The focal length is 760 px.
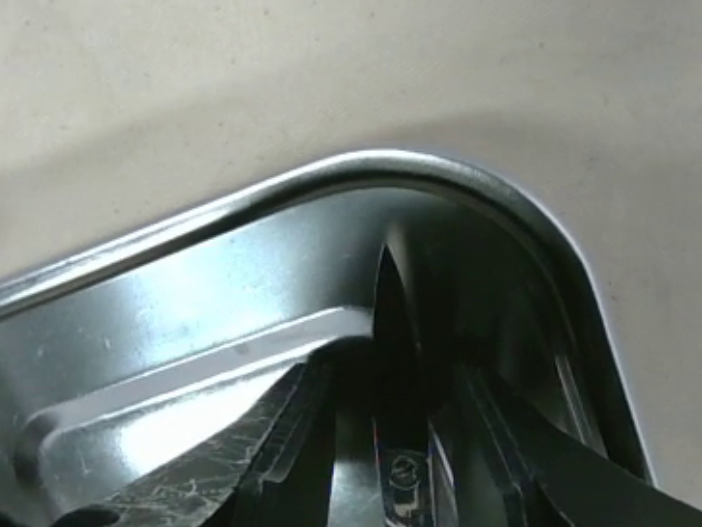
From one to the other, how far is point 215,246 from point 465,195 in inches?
1.88

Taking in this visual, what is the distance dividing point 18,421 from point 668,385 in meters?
0.131

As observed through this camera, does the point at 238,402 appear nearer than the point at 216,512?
No

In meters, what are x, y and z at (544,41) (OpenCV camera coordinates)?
(0.034, -0.039, 0.133)

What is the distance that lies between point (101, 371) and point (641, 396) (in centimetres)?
10.7

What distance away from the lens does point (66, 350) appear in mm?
152

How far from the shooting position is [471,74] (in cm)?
13.6

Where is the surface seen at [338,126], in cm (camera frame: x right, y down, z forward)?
(-0.2, -2.5, 14.1)

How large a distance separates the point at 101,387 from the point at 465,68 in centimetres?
9.4

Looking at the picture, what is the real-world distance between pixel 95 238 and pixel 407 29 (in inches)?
2.84

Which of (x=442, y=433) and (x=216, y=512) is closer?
(x=216, y=512)

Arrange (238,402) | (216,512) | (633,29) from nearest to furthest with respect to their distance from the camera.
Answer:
(216,512) → (633,29) → (238,402)

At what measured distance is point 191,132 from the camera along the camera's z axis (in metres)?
0.144

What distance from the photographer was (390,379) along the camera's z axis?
0.142m

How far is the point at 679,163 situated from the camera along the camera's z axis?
135 millimetres

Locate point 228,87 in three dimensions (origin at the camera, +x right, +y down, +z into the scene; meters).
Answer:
(-0.022, -0.032, 0.141)

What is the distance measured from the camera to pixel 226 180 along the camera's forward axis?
0.145 metres

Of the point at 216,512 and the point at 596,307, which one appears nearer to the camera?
the point at 216,512

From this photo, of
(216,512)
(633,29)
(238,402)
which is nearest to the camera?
(216,512)

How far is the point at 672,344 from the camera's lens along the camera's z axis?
0.143 m

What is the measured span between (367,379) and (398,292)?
0.059ft

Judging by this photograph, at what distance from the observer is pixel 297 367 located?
13.7cm

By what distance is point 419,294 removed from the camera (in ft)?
0.466
